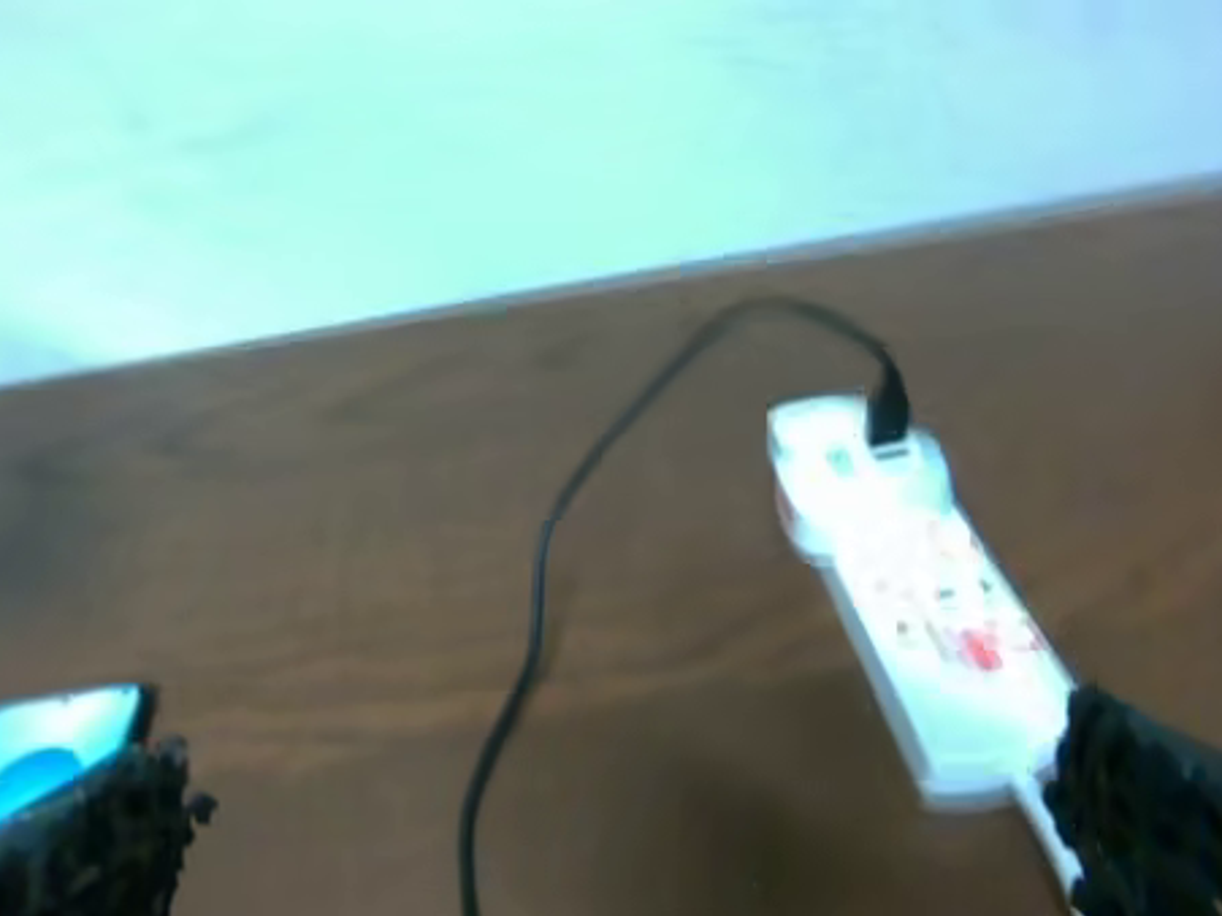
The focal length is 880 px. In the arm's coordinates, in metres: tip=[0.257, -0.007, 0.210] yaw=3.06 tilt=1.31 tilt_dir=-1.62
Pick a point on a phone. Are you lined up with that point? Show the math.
Phone: at (36, 752)
Going straight down, the gripper lands: below the image
Offset right in the image ≈ -0.258 m
Offset up in the image ≈ 0.159 m
Image right, in the arm's axes = (cos(yaw), sin(yaw)) = (cos(3.06), sin(3.06)) = (-0.997, 0.082)
Image up, in the arm's axes = (-sin(yaw), cos(yaw)) = (-0.082, -0.997)
Move = offset right × image right + offset up × image up = -0.258 × (-0.997, 0.082) + 0.159 × (-0.082, -0.997) = (0.244, -0.180) m
Goal = tip + move = (0.257, -0.007) + (0.244, -0.180) = (0.501, -0.187) m
Length of the move = √(0.244² + (-0.180)²) = 0.303 m
Lined up (within 0.02 m)? 0.303 ≥ 0.02, so no
